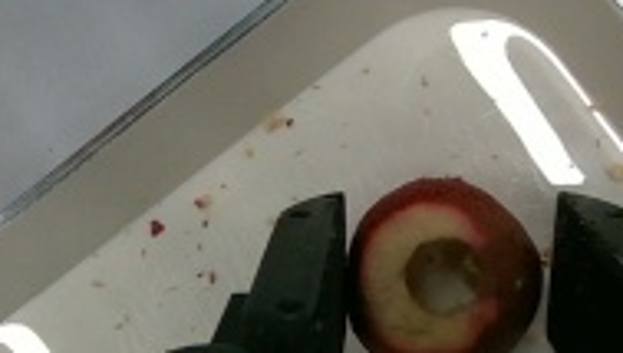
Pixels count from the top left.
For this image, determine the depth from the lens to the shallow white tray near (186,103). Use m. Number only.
0.117

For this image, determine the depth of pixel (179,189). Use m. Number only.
0.129

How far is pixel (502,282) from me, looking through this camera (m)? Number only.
0.082

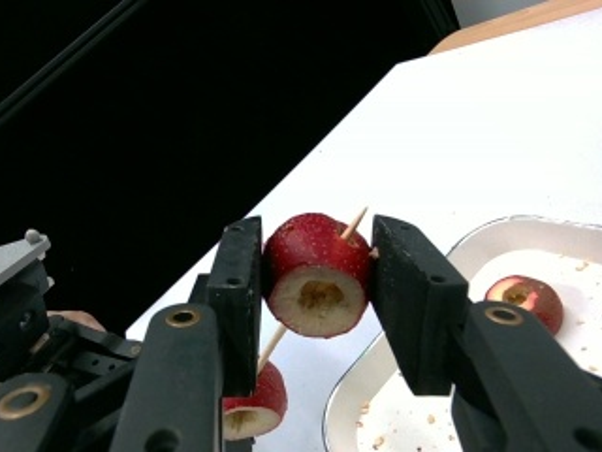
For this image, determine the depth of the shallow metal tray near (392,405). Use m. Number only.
0.196

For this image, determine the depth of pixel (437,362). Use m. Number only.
0.078

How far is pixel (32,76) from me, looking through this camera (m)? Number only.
1.061

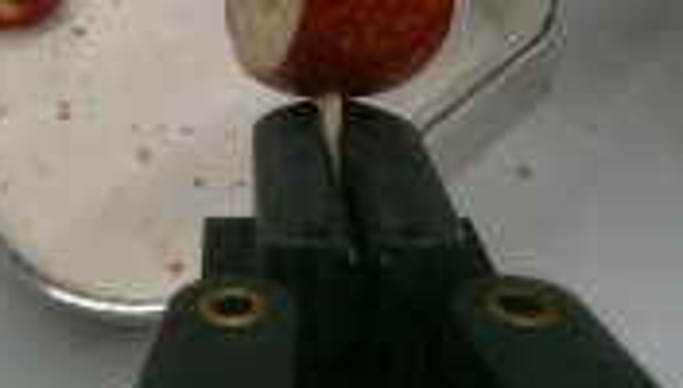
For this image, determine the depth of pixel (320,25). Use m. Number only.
0.081

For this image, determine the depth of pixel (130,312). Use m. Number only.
0.139

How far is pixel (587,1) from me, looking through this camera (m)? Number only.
0.242

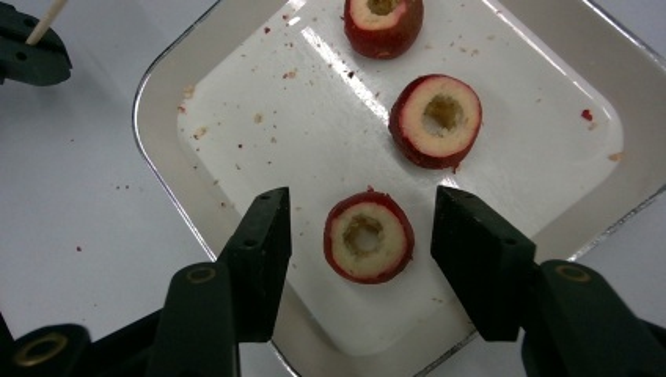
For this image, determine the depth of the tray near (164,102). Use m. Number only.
0.143

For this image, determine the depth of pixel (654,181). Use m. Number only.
0.100

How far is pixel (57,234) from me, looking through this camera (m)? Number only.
0.158

